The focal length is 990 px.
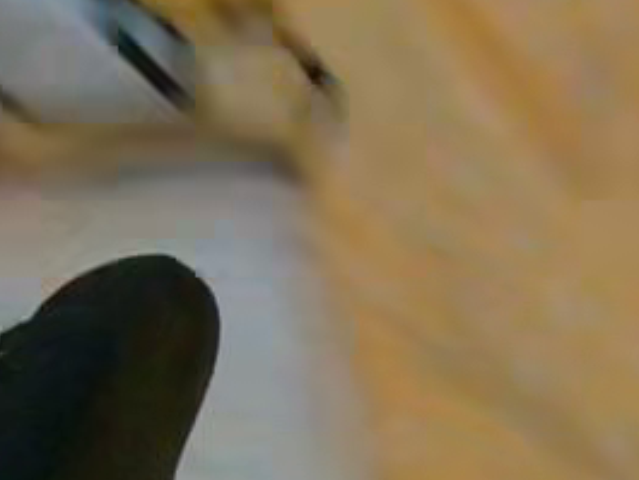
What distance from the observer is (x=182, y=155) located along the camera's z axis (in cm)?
30.5

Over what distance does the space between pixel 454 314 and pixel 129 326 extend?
0.181m

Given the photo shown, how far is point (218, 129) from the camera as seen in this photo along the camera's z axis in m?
0.297

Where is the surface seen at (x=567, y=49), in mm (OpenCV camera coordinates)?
(72, -55, 280)

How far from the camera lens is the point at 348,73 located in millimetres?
294

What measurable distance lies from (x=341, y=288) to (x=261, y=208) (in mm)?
50

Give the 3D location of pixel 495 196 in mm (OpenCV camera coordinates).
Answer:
(49, -12, 269)

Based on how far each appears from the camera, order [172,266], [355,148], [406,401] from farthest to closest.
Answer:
1. [355,148]
2. [406,401]
3. [172,266]

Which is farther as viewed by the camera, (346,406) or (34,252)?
(34,252)

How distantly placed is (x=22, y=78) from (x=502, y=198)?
0.491 feet

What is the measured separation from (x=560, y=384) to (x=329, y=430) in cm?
6.0

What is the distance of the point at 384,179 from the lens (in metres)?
0.277

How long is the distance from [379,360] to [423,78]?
0.289 feet

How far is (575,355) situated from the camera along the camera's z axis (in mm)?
243

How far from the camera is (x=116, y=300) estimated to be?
3.42 inches

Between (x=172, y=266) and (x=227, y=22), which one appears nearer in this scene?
(x=172, y=266)

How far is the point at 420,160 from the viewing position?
277mm

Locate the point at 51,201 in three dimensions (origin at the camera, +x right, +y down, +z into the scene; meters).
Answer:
(-0.084, -0.012, 0.326)

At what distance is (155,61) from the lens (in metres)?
0.304

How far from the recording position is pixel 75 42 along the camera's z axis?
0.305 metres

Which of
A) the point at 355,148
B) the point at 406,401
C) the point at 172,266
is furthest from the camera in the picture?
the point at 355,148

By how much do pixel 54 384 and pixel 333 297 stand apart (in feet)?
0.644
